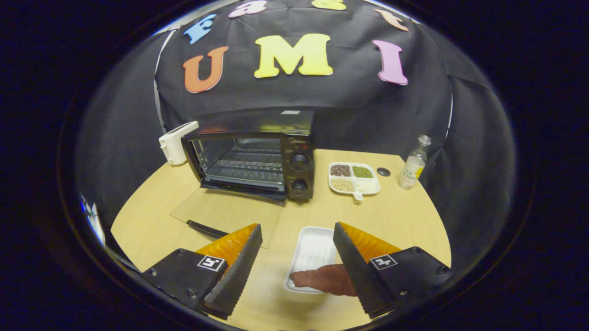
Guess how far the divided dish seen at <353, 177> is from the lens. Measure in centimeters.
45.0 centimeters
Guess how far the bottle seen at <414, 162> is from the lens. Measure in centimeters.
35.0 centimeters
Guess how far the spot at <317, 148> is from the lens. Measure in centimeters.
75.1 centimeters
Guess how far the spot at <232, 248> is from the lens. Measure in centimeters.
9.0 centimeters
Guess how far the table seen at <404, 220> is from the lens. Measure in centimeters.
30.0 centimeters
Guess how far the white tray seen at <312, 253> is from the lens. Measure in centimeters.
24.6 centimeters
